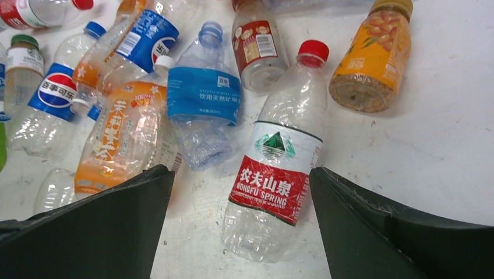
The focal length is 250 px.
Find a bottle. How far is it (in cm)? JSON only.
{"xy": [268, 193], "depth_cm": 22.4}
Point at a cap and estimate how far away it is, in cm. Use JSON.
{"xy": [313, 46], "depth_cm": 25.9}
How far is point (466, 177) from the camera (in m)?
0.224
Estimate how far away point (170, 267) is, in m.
0.288
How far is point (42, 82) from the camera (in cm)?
37.6
